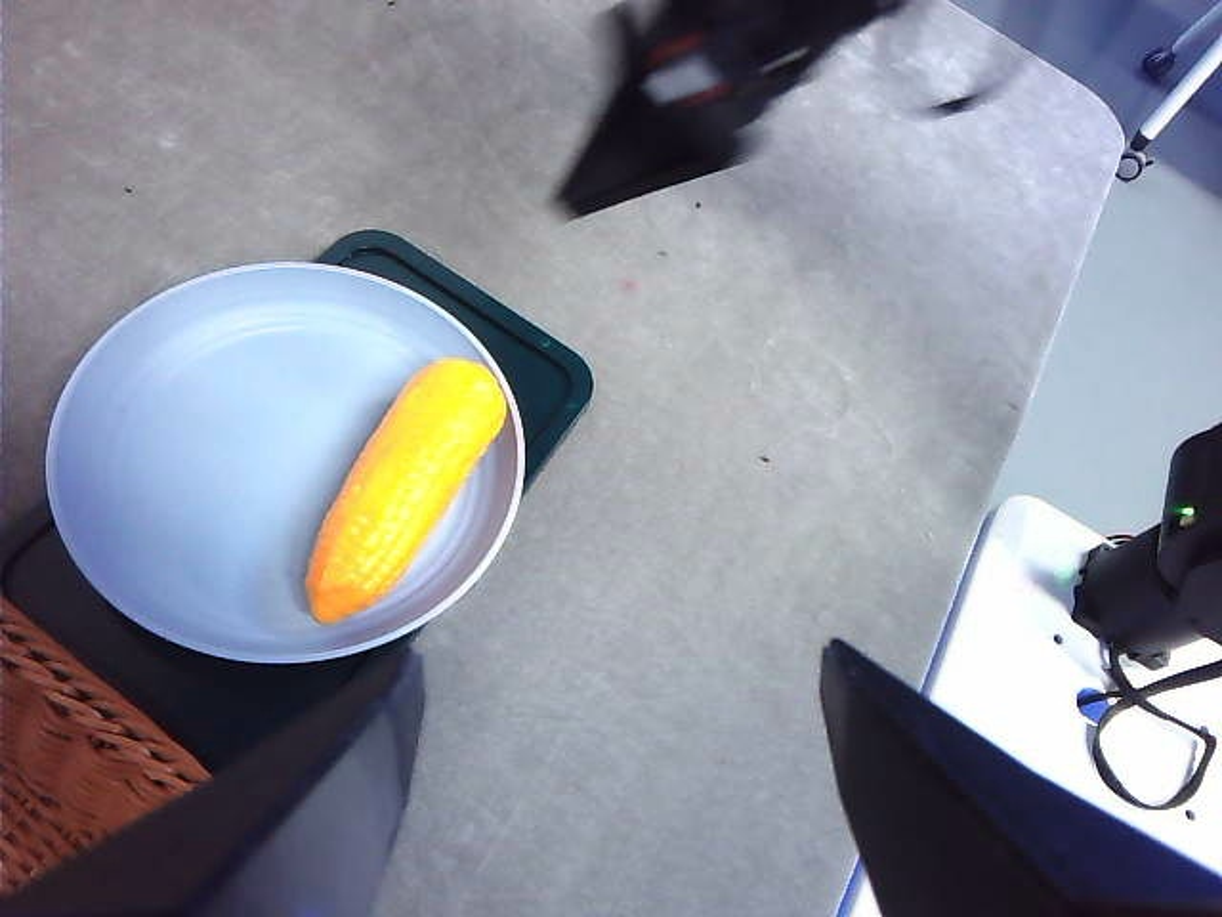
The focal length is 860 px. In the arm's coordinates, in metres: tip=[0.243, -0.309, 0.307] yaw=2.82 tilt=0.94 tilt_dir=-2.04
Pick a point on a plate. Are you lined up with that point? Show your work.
Plate: pixel (214, 421)
Spot straight below the gripper: (494, 897)
Offset right in the picture ≈ -0.151 m
Offset up in the picture ≈ 0.200 m
Picture right, in the arm's axes = (cos(yaw), sin(yaw)) = (cos(2.82), sin(2.82)) = (-0.949, 0.316)
Picture up, in the arm's axes = (-sin(yaw), cos(yaw)) = (-0.316, -0.949)
Move = offset right · picture right + offset up · picture up = -0.151 · (-0.949, 0.316) + 0.200 · (-0.316, -0.949) = (0.080, -0.238) m
Goal = tip + move = (0.243, -0.309) + (0.080, -0.238) = (0.323, -0.547) m
Distance to move = √(0.080² + (-0.238)²) = 0.251 m
Lined up (within 0.02 m)? 0.251 ≥ 0.02, so no
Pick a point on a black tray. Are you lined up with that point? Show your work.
Black tray: pixel (218, 705)
Spot straight below the gripper: (494, 897)
Offset right in the picture ≈ -0.121 m
Offset up in the picture ≈ 0.068 m
Picture right, in the arm's axes = (cos(yaw), sin(yaw)) = (cos(2.82), sin(2.82)) = (-0.949, 0.316)
Picture up, in the arm's axes = (-sin(yaw), cos(yaw)) = (-0.316, -0.949)
Move = offset right · picture right + offset up · picture up = -0.121 · (-0.949, 0.316) + 0.068 · (-0.316, -0.949) = (0.093, -0.103) m
Goal = tip + move = (0.243, -0.309) + (0.093, -0.103) = (0.336, -0.412) m
Distance to move = √(0.093² + (-0.103)²) = 0.139 m
Lined up (within 0.02 m)? 0.139 ≥ 0.02, so no
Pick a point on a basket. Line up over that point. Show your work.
Basket: pixel (90, 765)
Spot straight below the gripper: (494, 897)
Offset right in the picture ≈ -0.147 m
Offset up in the picture ≈ 0.032 m
Picture right, in the arm's axes = (cos(yaw), sin(yaw)) = (cos(2.82), sin(2.82)) = (-0.949, 0.316)
Picture up, in the arm's axes = (-sin(yaw), cos(yaw)) = (-0.316, -0.949)
Move = offset right · picture right + offset up · picture up = -0.147 · (-0.949, 0.316) + 0.032 · (-0.316, -0.949) = (0.129, -0.077) m
Goal = tip + move = (0.243, -0.309) + (0.129, -0.077) = (0.372, -0.386) m
Distance to move = √(0.129² + (-0.077)²) = 0.150 m
Lined up before the move (within 0.02 m)? 0.150 ≥ 0.02, so no
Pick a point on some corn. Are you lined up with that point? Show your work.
Corn: pixel (413, 467)
Spot straight below the gripper: (494, 897)
Offset right in the picture ≈ -0.053 m
Offset up in the picture ≈ 0.165 m
Picture right, in the arm's axes = (cos(yaw), sin(yaw)) = (cos(2.82), sin(2.82)) = (-0.949, 0.316)
Picture up, in the arm's axes = (-sin(yaw), cos(yaw)) = (-0.316, -0.949)
Move = offset right · picture right + offset up · picture up = -0.053 · (-0.949, 0.316) + 0.165 · (-0.316, -0.949) = (-0.002, -0.173) m
Goal = tip + move = (0.243, -0.309) + (-0.002, -0.173) = (0.241, -0.482) m
Distance to move = √((-0.002)² + (-0.173)²) = 0.173 m
Lined up (within 0.02 m)? 0.173 ≥ 0.02, so no
